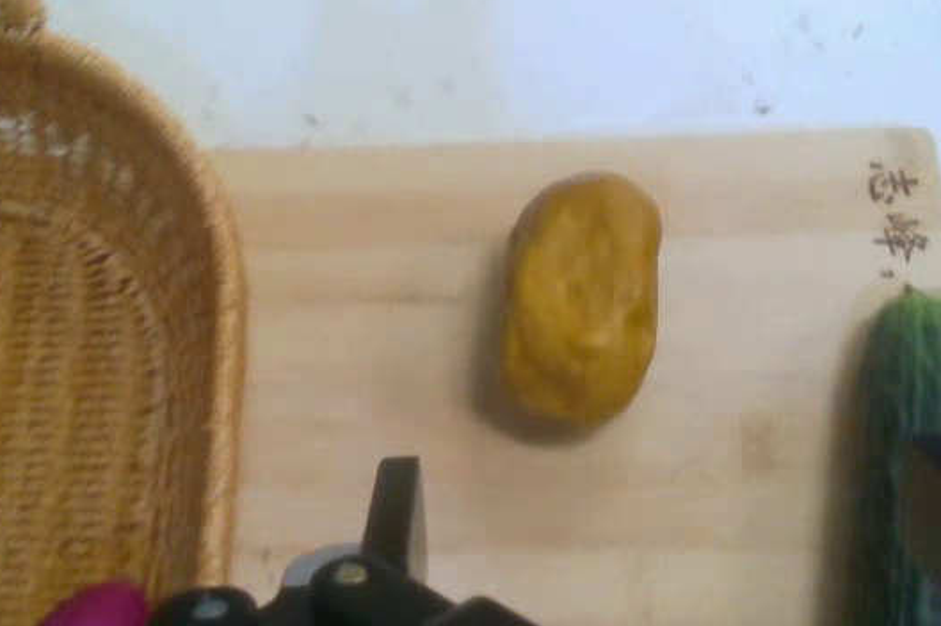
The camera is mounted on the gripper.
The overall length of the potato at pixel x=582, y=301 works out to 9.6 cm.
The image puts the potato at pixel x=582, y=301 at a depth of 38.1 cm.
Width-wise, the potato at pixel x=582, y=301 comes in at 5.5 cm.
